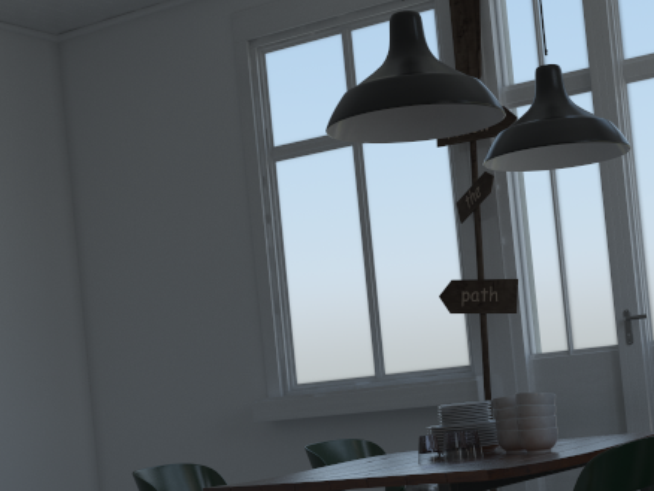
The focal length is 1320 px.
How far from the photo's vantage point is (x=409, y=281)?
7299mm

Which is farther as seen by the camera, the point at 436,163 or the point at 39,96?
the point at 39,96

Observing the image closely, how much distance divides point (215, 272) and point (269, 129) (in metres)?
0.91

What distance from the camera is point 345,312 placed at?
754cm

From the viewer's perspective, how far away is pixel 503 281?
21.9ft

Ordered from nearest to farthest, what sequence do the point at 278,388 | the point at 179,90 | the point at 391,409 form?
the point at 391,409
the point at 278,388
the point at 179,90

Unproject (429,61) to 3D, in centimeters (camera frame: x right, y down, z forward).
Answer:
(36, -64, 472)

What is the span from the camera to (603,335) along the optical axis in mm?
6611

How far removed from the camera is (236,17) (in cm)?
798

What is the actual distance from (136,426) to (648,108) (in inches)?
149

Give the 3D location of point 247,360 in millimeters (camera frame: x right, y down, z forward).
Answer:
(-466, 679, 7855)

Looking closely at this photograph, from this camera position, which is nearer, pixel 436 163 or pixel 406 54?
pixel 406 54

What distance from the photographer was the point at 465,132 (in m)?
5.06

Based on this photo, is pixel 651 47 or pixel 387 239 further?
pixel 387 239

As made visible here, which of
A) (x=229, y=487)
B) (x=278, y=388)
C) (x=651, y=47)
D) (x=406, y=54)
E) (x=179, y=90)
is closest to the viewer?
(x=229, y=487)

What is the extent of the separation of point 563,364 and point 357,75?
205 centimetres

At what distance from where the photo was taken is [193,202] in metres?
8.14

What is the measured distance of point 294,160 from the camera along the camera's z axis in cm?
779

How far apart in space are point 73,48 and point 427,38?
2.60m

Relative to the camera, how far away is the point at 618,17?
21.8ft

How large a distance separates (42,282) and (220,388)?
1.35 metres

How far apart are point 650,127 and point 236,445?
309 cm

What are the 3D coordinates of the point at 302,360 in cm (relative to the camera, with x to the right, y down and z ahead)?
(-14, 67, 770)
